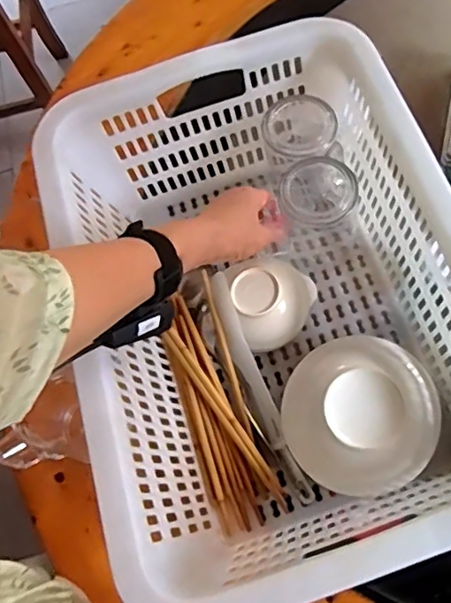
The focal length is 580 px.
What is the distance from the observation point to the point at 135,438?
1.704 ft

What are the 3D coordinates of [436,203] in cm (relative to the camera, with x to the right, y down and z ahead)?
(19.5, -9.1, 51.4)

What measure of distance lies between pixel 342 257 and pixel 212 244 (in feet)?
0.761

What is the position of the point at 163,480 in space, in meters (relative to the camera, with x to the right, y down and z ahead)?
(-0.055, 0.161, 0.541)

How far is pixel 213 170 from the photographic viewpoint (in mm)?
728

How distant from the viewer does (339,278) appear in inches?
26.55

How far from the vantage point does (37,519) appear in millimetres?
676

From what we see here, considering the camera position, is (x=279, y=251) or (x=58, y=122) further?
(x=279, y=251)

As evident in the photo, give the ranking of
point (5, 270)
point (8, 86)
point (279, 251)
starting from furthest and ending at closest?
point (8, 86)
point (279, 251)
point (5, 270)

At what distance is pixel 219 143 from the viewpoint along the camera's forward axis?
696mm

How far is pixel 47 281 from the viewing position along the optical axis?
35.8 centimetres

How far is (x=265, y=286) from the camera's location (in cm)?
62.1

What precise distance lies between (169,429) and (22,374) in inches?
10.60

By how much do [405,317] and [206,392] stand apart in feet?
0.766

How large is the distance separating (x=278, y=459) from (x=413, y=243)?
0.265 meters

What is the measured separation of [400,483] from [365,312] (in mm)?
193

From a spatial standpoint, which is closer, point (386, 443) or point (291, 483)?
point (386, 443)

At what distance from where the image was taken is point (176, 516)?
533 mm

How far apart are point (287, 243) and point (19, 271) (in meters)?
0.403

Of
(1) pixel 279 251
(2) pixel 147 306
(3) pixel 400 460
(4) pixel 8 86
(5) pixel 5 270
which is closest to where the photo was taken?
(5) pixel 5 270

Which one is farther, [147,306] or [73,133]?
[73,133]

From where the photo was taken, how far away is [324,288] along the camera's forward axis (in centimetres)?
67.1

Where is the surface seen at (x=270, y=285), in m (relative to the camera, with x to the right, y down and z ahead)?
(0.049, -0.018, 0.621)
